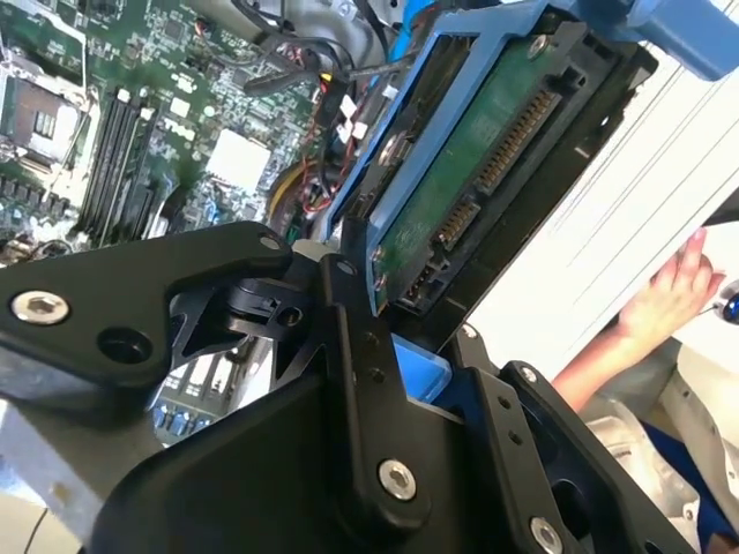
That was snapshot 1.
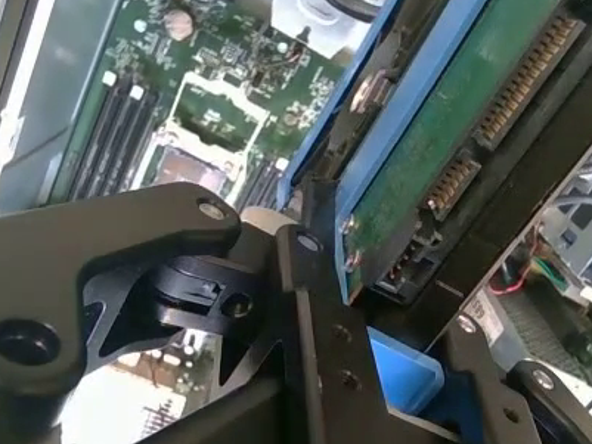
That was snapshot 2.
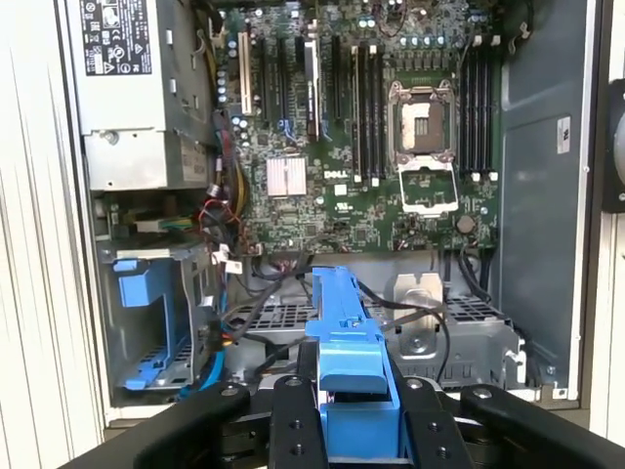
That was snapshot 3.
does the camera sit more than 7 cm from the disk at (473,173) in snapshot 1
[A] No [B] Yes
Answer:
B
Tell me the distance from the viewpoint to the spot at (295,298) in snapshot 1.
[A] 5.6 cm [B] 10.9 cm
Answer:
B
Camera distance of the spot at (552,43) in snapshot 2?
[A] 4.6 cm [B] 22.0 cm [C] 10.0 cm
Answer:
C
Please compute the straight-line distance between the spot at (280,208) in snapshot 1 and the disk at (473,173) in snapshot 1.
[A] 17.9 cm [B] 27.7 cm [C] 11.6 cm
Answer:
B
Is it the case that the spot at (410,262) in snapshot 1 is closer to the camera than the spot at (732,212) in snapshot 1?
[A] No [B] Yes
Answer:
B
